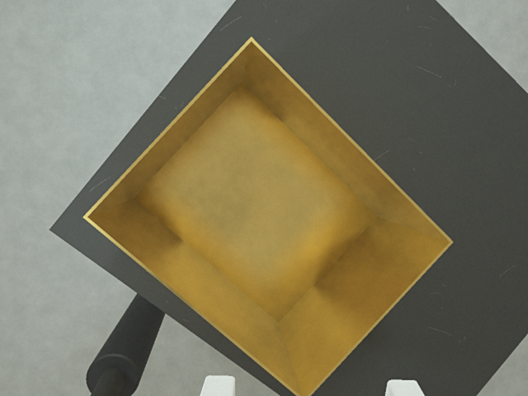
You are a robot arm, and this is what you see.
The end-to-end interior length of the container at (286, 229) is 13.5 in.
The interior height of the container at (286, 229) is 8.6 in.
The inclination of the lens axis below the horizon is 81 degrees.
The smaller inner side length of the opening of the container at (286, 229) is 10.6 in.
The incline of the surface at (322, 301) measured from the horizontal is 90 degrees.
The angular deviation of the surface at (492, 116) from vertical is 90 degrees.
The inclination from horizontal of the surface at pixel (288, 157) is 0 degrees.
